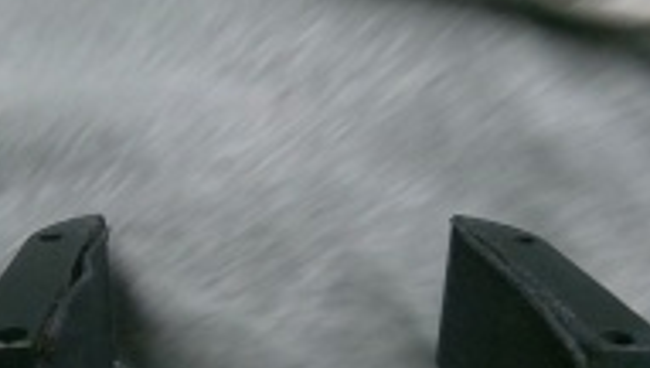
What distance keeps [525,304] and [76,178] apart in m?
0.07

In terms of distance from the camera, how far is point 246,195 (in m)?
0.12

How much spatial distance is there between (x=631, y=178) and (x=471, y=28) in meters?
0.04

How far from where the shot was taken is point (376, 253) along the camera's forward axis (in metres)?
0.12

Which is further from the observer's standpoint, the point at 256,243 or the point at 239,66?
the point at 239,66

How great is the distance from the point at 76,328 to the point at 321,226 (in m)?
0.05

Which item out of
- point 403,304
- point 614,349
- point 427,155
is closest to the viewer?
point 614,349

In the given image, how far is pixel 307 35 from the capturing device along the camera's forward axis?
0.484ft

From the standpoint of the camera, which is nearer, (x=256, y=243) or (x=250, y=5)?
(x=256, y=243)

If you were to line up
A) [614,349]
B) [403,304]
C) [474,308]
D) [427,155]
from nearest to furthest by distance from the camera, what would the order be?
1. [614,349]
2. [474,308]
3. [403,304]
4. [427,155]

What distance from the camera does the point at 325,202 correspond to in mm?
121

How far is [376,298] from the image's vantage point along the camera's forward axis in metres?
0.11

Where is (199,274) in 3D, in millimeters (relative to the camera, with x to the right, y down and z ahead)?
(-18, 13, 105)

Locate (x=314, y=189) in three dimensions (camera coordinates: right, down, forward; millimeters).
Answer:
(-2, 1, 123)

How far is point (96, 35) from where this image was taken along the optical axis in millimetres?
133

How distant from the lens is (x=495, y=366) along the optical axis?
0.279ft

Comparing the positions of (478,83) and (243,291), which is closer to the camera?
(243,291)

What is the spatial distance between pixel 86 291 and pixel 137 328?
20mm

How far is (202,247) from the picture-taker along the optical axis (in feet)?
0.36

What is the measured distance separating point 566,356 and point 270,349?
0.04m

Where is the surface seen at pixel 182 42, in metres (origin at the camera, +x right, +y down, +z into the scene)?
(-0.027, -0.027, 0.140)

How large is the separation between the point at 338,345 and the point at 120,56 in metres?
0.07

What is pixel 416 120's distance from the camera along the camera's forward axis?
0.14m
